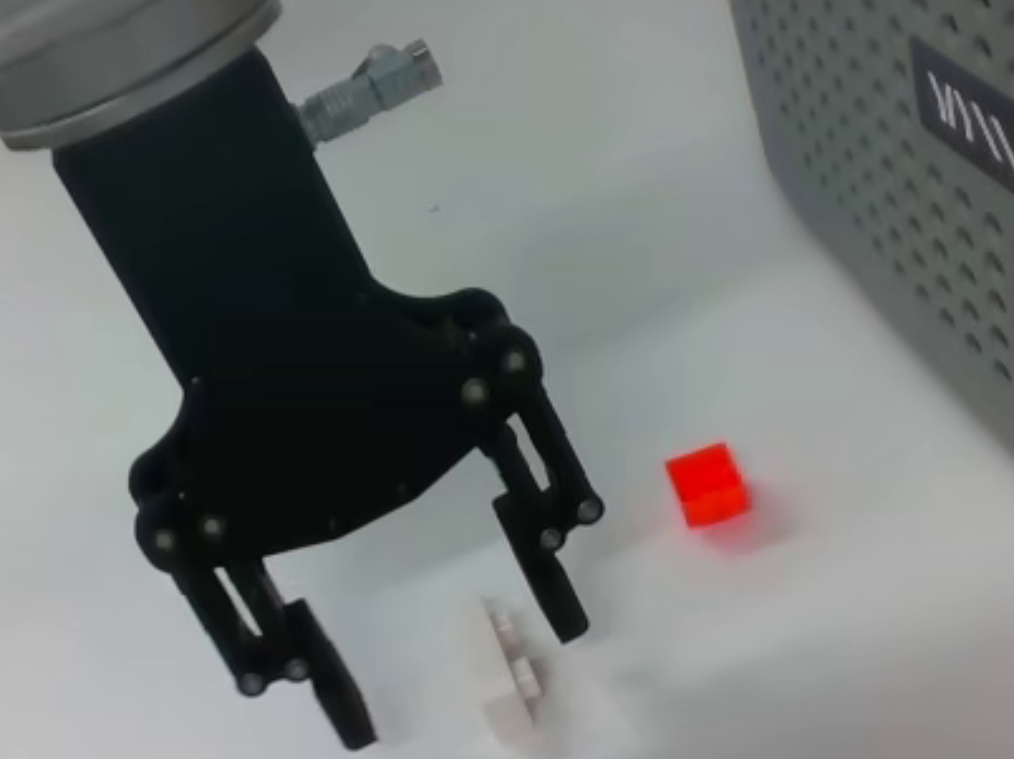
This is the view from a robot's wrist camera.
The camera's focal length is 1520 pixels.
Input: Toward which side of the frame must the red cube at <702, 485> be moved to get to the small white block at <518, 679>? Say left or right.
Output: left
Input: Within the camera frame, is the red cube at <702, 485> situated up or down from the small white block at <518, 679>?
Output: up
